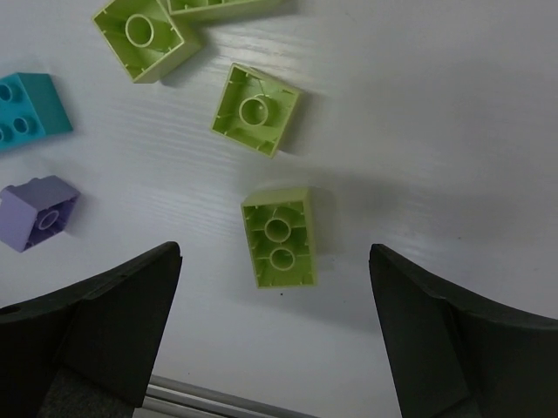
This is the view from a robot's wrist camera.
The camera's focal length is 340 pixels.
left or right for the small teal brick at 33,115 My answer: left.
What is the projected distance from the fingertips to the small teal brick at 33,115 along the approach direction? 6.1 centimetres from the fingertips.
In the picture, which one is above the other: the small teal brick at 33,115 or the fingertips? In the picture, the small teal brick at 33,115 is above the fingertips.
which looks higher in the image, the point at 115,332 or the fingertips In the image, the fingertips appear higher than the point at 115,332.
